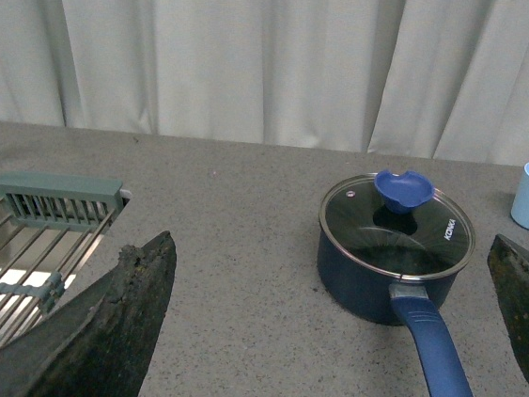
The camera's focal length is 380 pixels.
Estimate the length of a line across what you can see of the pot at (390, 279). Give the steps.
True size ~ 13.5 cm
Opposite edges: (324, 283), (450, 286)
Size in pixels = sqrt((450 - 324)**2 + (286 - 283)**2) = 126 px
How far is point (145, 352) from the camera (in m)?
0.08
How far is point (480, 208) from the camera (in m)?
0.60
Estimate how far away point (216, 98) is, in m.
0.68
